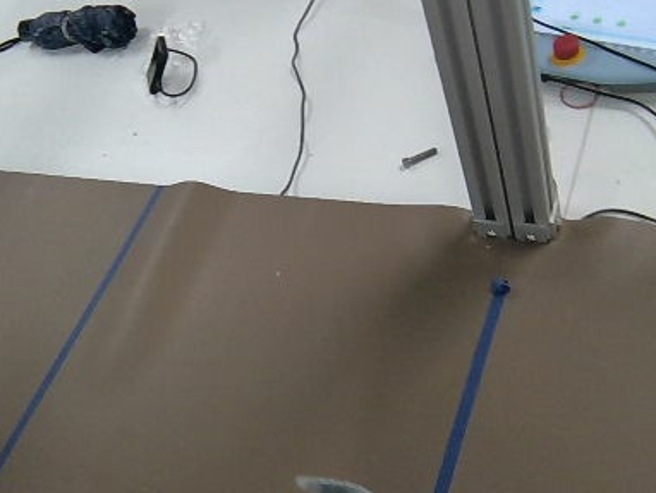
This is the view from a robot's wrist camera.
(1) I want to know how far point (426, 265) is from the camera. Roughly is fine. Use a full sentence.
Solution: The estimated depth of point (426, 265) from the camera is 71 centimeters.
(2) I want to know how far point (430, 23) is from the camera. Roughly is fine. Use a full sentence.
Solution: The estimated depth of point (430, 23) from the camera is 54 centimeters.
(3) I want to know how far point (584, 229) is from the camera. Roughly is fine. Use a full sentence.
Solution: The estimated depth of point (584, 229) from the camera is 68 centimeters.
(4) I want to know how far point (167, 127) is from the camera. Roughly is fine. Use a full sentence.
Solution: The estimated depth of point (167, 127) from the camera is 114 centimeters.
